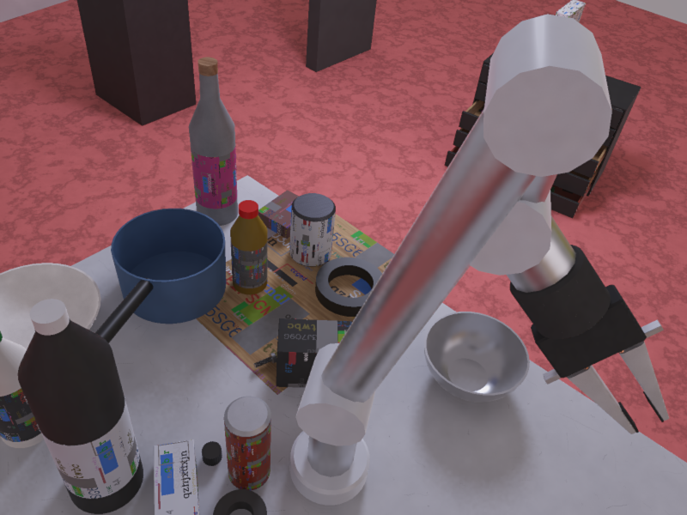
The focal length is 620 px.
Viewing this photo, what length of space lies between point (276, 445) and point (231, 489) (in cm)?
8.3

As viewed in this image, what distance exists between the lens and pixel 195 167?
1.07 m

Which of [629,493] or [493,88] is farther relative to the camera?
[629,493]

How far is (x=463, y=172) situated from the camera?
45.0 cm

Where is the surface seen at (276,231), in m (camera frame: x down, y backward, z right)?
(-0.048, -1.133, -0.121)

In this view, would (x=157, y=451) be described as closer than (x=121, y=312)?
Yes

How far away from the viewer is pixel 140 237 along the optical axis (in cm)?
101.8

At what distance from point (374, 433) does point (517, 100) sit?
0.58m

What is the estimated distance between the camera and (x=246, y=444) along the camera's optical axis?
698 mm

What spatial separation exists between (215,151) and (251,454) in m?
0.52

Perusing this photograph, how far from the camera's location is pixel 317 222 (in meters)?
1.01

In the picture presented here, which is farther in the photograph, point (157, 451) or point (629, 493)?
point (629, 493)

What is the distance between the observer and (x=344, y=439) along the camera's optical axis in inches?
26.57

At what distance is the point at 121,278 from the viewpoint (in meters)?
0.93

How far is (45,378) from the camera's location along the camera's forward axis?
576 millimetres

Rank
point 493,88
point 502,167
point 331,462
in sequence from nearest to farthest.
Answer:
point 493,88 → point 502,167 → point 331,462

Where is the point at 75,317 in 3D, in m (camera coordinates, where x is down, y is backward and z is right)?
(0.091, -0.947, -0.408)

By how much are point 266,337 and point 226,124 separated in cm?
35.5

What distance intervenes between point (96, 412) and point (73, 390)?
45 mm

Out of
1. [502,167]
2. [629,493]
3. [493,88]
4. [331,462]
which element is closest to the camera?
[493,88]

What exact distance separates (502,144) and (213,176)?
74.0 cm

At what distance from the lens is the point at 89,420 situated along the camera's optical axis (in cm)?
61.7

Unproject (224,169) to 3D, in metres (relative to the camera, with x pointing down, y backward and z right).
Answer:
(-0.150, -1.063, -0.203)
